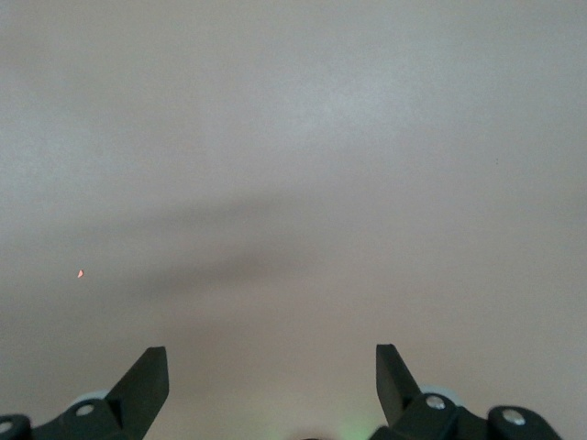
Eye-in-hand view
I need to know: is the point at x=160, y=18 nearer the camera than the point at x=60, y=396 is?

yes

I need to know: is the point at x=305, y=421 nearer the camera than the point at x=85, y=175 is?

no

I need to know: is the point at x=58, y=335 nearer the camera than the point at x=84, y=24 is?

no

Along the viewing direction, how far away is the point at x=315, y=228? No need to be exact. Don't use digits.

sixty-one centimetres

The point at x=58, y=335 to the point at x=60, y=396, how far? No need to be exact. Don't use digits.

thirteen centimetres

Please compute the straight-line distance between the point at x=305, y=421 and the point at x=160, y=18. No need to be exact. Don't use digits.

seventy-five centimetres

